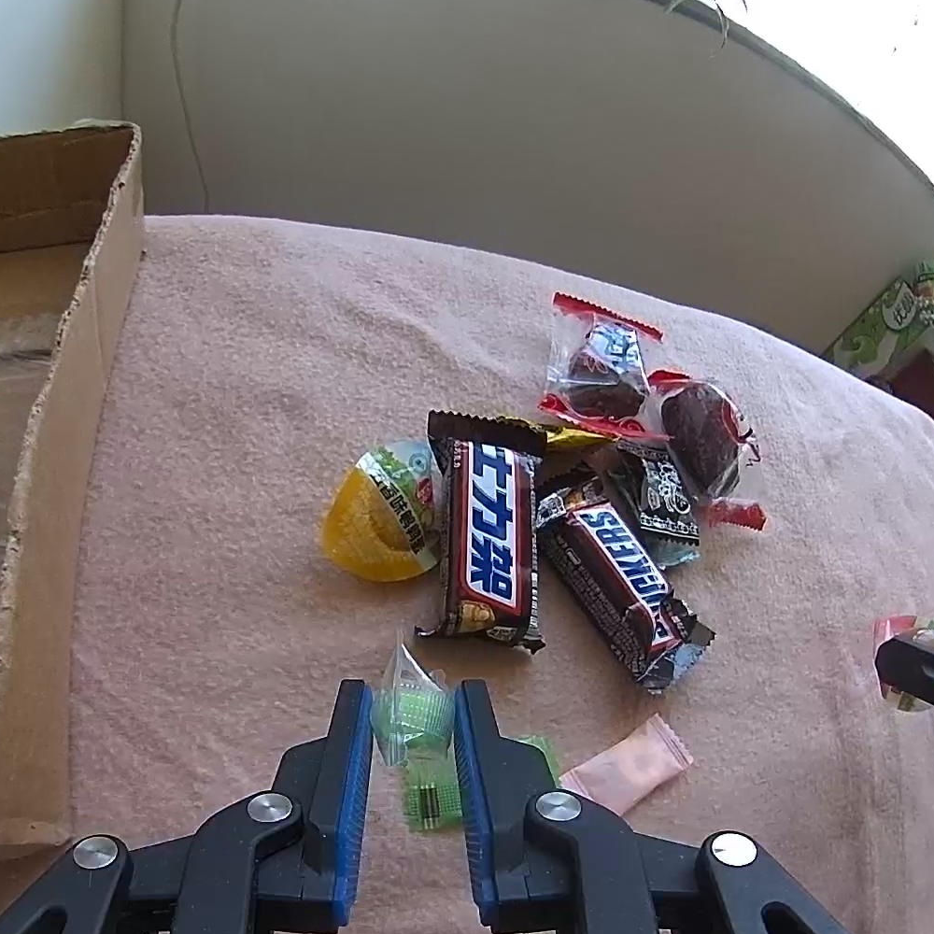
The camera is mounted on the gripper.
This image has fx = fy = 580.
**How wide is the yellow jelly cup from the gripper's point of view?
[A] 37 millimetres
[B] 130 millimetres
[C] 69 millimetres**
A

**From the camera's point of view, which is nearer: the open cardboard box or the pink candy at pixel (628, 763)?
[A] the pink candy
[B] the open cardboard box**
B

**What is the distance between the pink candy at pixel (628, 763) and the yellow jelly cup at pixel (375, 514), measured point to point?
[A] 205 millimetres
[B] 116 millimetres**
B

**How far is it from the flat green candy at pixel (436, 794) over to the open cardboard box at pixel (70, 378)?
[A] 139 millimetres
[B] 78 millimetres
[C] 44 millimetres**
A

